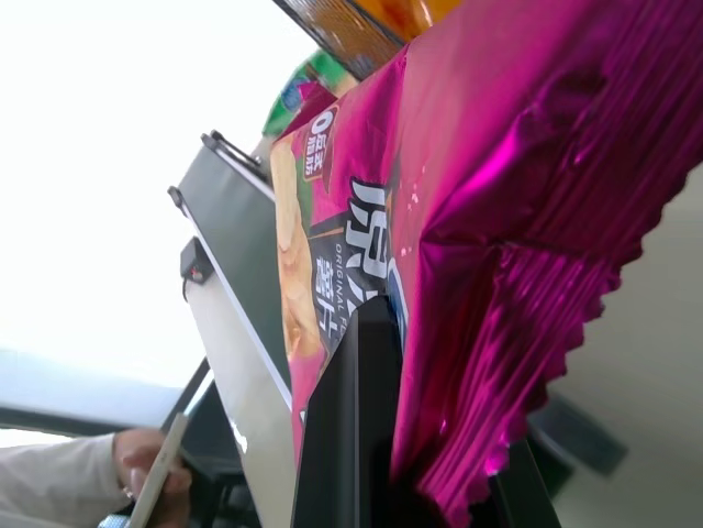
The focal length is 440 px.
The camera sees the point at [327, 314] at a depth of 0.12 m.
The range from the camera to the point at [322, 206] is 0.12 m.
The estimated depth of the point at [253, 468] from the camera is 0.40 m.
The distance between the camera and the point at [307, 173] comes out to 0.13 m.
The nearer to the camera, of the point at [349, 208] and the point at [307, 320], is the point at [349, 208].
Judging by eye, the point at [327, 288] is 0.12 m from the camera.
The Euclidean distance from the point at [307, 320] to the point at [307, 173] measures 0.05 m.
